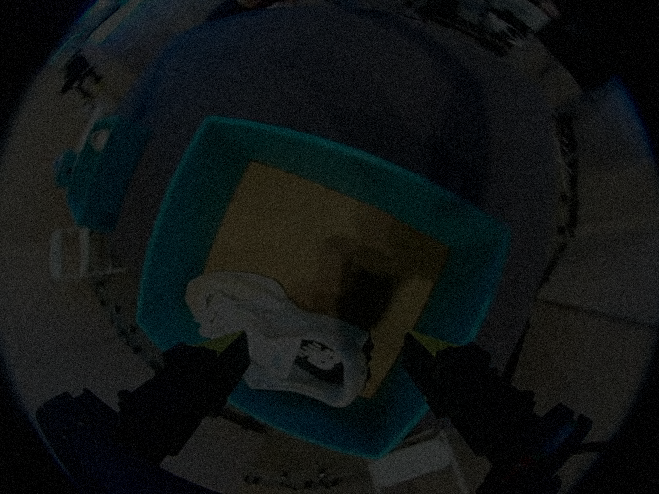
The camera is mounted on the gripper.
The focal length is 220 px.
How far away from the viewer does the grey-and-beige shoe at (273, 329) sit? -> About 21.9 cm
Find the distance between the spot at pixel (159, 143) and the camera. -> About 38.7 cm
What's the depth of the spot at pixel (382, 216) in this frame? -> About 30.9 cm
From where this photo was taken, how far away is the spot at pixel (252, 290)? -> About 27.9 cm
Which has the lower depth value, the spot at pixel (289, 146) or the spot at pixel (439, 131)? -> The spot at pixel (289, 146)
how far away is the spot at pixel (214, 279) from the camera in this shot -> About 28.0 cm
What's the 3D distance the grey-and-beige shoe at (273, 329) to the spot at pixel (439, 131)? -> About 40.0 cm
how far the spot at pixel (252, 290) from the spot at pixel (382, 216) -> About 21.1 cm
